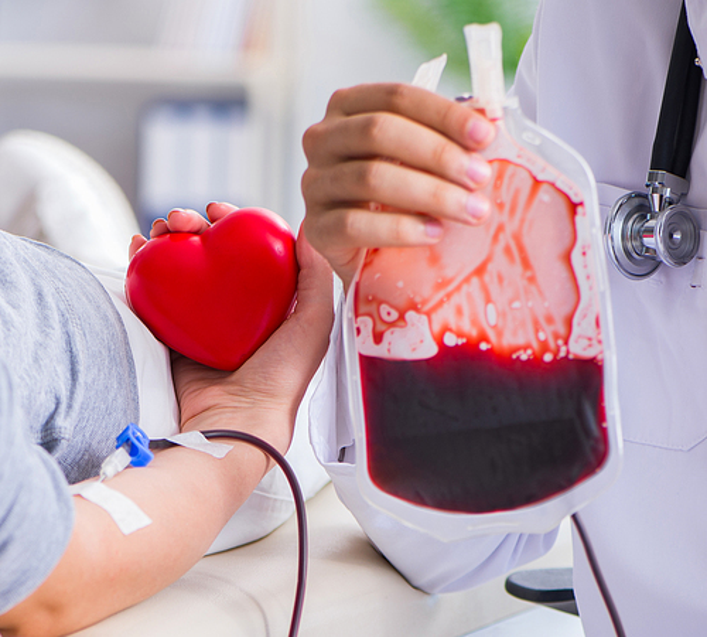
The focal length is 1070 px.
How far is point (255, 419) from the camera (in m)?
0.526
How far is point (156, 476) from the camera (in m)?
0.453
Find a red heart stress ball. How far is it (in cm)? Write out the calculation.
Position in the image: (217, 286)
Edge pixels: (140, 317), (294, 254)
Span in pixels = √((294 - 140)² + (317 - 254)²) = 166 px
Physical span ≈ 8.5 cm
Distance = focal length · physical span / span in pixels = 1070 · 8.5 / 166 = 54.8 cm
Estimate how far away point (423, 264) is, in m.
0.402
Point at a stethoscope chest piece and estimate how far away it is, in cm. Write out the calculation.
Position in the image: (649, 237)
Edge pixels: (604, 232), (699, 239)
Span in pixels = √((699 - 604)² + (239 - 232)²) = 95 px
Physical span ≈ 4.3 cm
Distance = focal length · physical span / span in pixels = 1070 · 4.3 / 95 = 48.4 cm
